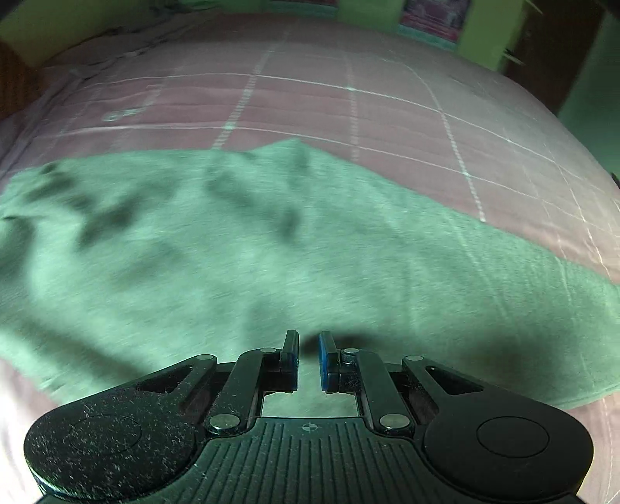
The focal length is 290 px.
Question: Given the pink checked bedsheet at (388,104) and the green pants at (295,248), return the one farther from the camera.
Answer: The pink checked bedsheet

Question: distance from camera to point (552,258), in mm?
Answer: 239mm

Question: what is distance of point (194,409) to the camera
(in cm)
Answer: 6.6cm

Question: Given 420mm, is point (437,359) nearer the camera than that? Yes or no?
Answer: Yes

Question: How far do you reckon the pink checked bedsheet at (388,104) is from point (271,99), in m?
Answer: 0.175m

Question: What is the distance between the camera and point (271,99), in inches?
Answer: 13.5in

